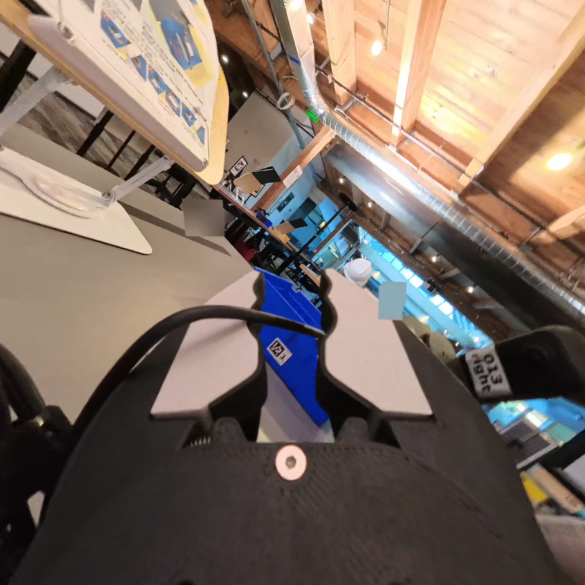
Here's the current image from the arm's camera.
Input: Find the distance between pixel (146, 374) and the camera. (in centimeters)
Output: Approximately 7.1 cm.
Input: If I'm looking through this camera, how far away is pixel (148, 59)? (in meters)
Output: 0.312 m from the camera.
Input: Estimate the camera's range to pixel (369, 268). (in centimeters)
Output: The depth is 187.5 cm.
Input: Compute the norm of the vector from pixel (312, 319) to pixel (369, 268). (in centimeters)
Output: I get 139.3 cm.
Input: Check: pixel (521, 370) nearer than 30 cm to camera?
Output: yes
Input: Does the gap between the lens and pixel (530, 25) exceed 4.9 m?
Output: no
